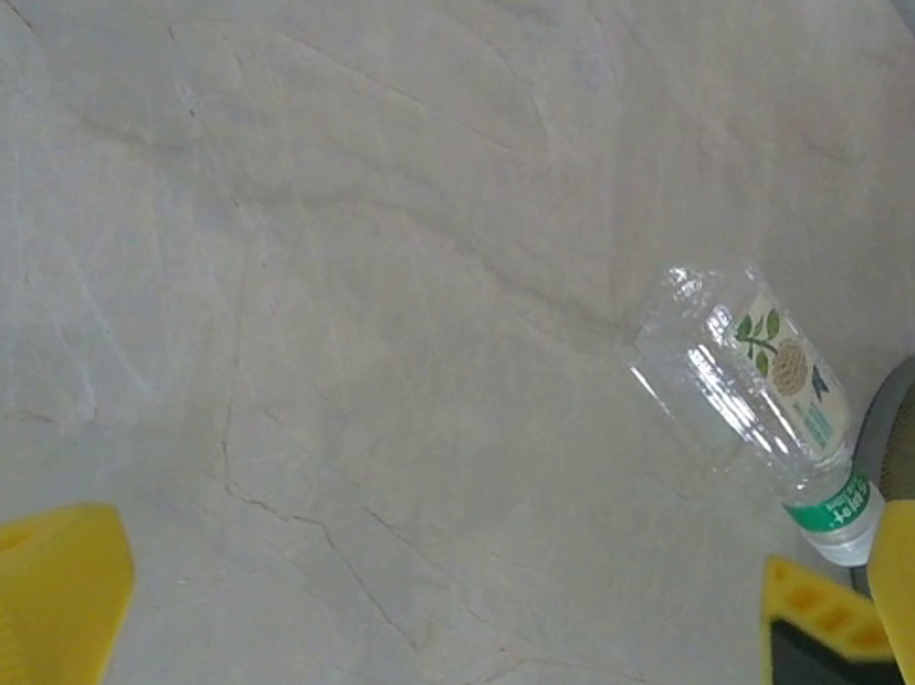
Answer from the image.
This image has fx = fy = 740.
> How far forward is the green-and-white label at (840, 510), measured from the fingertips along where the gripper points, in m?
0.181m
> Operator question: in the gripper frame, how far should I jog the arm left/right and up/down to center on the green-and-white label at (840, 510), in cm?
right 15.7cm, down 17.4cm
